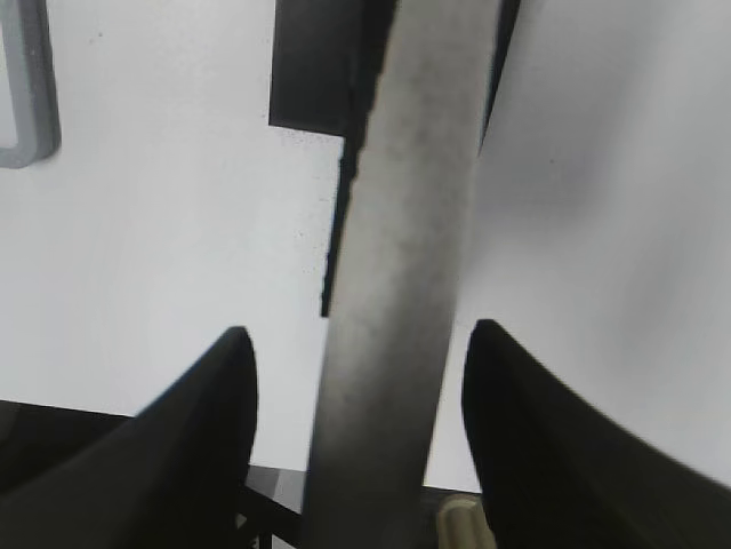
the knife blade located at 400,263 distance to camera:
8 cm.
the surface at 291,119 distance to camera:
21 cm.
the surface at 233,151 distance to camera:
22 cm.
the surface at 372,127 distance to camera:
7 cm.
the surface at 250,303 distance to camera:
25 cm.
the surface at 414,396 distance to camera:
8 cm.
